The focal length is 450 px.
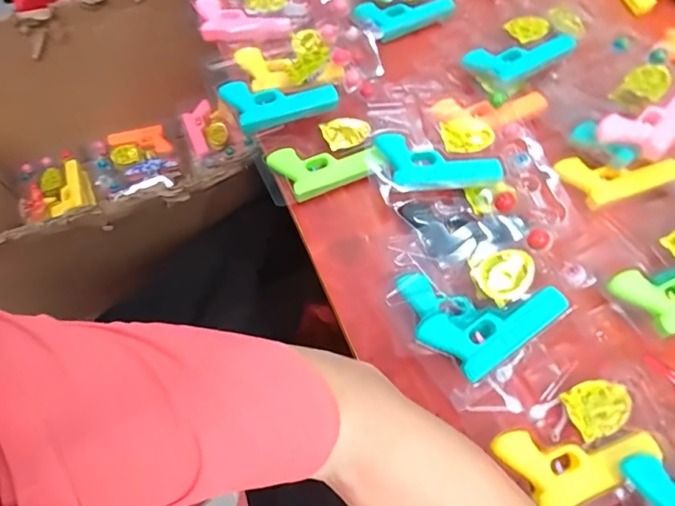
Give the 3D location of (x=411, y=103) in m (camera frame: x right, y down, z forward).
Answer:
(0.082, -0.165, 0.505)

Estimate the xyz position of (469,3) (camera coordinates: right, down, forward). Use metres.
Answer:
(0.168, -0.320, 0.590)

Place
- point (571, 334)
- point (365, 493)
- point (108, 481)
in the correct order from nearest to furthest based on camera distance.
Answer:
point (108, 481), point (365, 493), point (571, 334)

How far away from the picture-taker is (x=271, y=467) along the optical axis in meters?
0.199

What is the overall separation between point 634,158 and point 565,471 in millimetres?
304

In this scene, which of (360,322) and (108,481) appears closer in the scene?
(108,481)

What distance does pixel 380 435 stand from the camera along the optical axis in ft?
0.699

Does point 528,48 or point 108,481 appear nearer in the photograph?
point 108,481

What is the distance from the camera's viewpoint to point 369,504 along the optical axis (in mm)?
209

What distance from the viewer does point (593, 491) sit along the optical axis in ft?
1.129

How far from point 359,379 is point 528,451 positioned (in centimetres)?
19.9

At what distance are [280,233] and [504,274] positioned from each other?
0.288 meters

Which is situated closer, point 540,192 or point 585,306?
point 585,306

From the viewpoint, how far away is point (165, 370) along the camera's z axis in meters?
0.177

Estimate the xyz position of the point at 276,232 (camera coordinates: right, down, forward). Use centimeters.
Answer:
(-7.8, -2.6, 58.2)

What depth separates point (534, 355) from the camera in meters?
0.394

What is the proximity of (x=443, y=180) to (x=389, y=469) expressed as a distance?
301mm

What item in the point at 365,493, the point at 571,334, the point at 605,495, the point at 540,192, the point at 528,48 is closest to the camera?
the point at 365,493

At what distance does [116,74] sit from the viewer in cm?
86.0

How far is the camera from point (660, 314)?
1.286 feet

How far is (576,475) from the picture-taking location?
349 millimetres

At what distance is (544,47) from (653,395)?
14.89 inches

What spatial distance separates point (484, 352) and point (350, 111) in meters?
0.292
